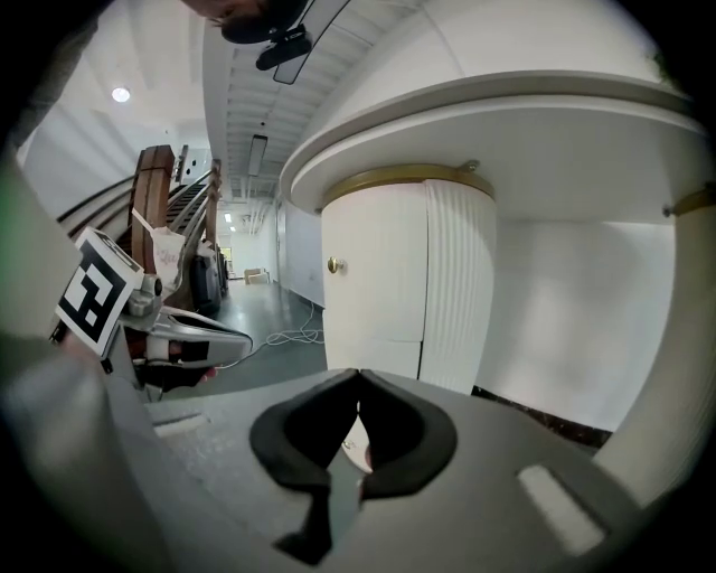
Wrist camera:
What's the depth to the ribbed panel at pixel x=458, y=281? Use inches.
8.8
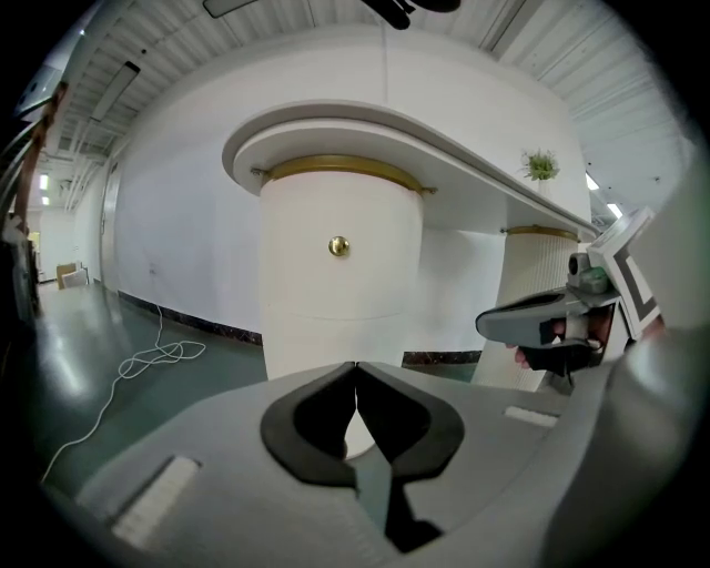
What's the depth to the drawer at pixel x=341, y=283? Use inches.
9.7
